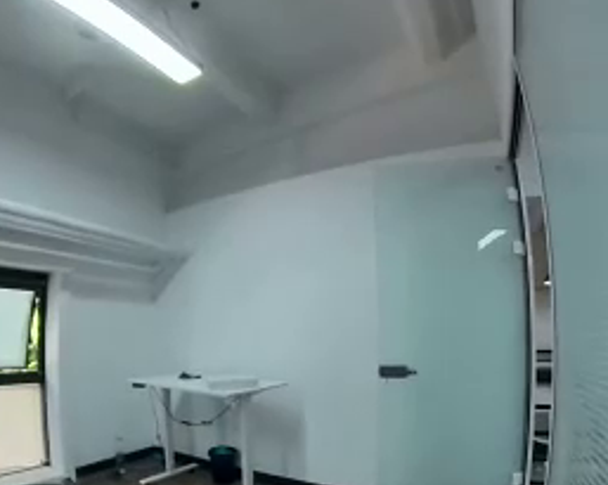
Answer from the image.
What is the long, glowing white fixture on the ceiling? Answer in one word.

Light

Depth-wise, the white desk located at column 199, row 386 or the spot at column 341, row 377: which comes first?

The white desk located at column 199, row 386.

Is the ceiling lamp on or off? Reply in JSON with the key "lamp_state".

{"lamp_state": "on"}

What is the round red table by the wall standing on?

The table by the wall is white with a straight-edged top, not round and red, and it stands on a dark floor.

